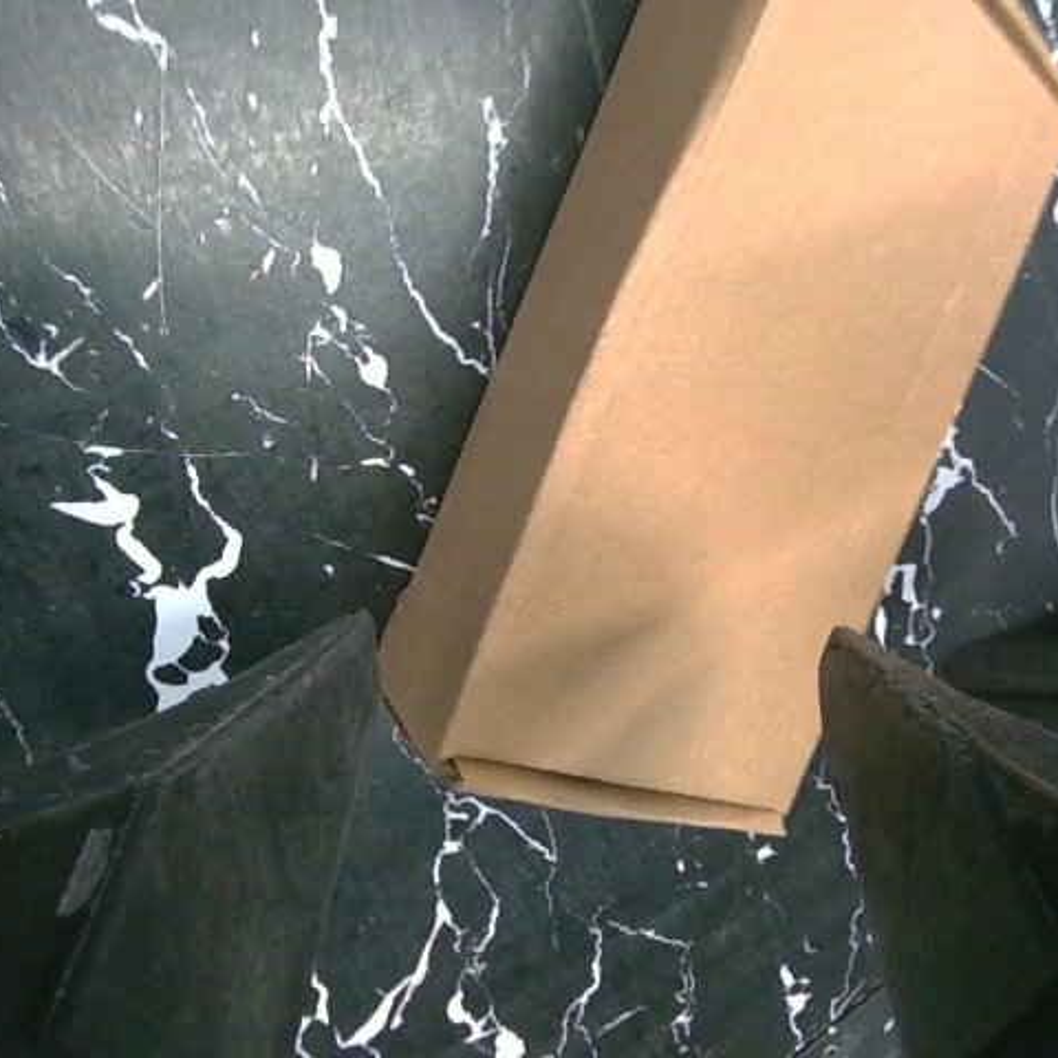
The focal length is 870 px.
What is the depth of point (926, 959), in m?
0.102
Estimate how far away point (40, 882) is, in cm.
6.4
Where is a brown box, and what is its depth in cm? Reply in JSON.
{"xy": [792, 230], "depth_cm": 16.0}
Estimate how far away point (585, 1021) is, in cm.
25.7
